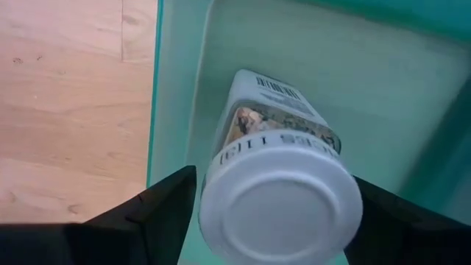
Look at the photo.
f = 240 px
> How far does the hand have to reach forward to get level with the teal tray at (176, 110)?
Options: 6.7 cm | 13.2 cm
6.7 cm
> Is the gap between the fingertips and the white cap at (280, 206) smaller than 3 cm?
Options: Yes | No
No
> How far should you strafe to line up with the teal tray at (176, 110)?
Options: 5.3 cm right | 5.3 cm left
5.3 cm left
